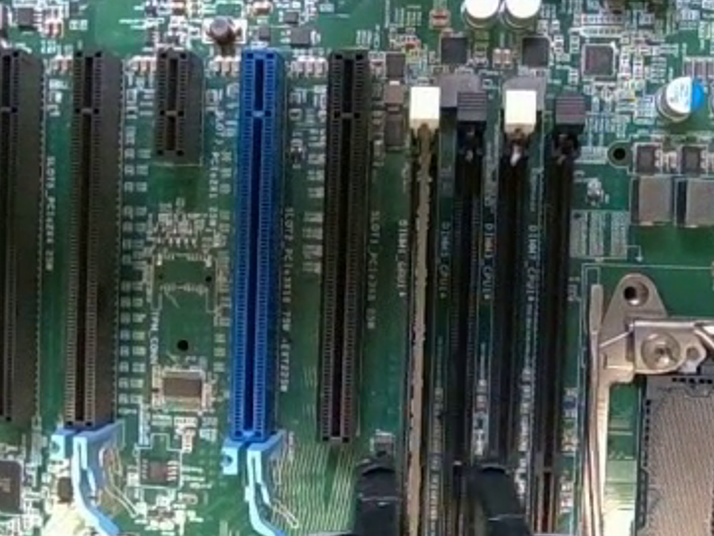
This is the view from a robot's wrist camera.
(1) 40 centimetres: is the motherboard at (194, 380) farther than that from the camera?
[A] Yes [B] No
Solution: B
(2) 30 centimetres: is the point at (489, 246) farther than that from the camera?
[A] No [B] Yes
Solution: A
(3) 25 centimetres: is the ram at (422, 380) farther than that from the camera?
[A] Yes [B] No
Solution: B
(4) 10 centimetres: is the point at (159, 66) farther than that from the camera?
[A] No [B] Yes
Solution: B
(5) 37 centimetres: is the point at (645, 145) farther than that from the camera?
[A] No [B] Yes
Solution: A
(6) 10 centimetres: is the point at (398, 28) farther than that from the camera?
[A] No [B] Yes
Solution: B
